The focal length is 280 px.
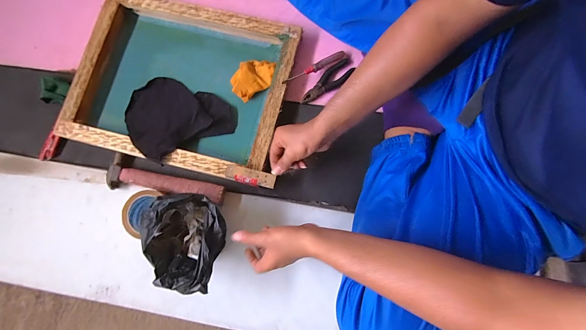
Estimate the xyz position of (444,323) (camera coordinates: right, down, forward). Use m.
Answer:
(0.177, 0.186, 0.332)

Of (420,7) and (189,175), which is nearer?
(420,7)

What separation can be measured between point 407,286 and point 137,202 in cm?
51.9

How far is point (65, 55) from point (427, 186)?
2.830 ft

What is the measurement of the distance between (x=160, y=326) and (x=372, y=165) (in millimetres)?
563

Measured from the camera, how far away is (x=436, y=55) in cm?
40.8

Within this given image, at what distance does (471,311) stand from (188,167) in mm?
530

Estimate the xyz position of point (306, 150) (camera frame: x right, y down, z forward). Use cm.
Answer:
(2.4, -2.6, 49.8)

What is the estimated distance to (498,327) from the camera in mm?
296

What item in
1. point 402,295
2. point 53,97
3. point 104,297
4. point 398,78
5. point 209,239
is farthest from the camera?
point 53,97

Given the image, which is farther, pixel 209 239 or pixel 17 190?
pixel 17 190

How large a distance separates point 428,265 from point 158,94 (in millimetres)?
632

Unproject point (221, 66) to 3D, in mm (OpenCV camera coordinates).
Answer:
(-170, -234, 661)

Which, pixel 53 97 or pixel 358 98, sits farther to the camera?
pixel 53 97

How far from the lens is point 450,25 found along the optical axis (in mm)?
374

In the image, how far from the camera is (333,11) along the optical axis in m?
0.594

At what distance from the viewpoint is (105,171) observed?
0.626 m

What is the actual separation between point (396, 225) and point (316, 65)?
1.249ft

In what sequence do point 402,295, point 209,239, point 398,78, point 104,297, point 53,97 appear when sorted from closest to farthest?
point 402,295
point 398,78
point 209,239
point 104,297
point 53,97

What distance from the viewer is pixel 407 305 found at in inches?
14.17

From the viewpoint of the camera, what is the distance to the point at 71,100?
23.83 inches

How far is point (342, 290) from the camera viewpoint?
497 mm

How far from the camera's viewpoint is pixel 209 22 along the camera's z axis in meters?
0.650
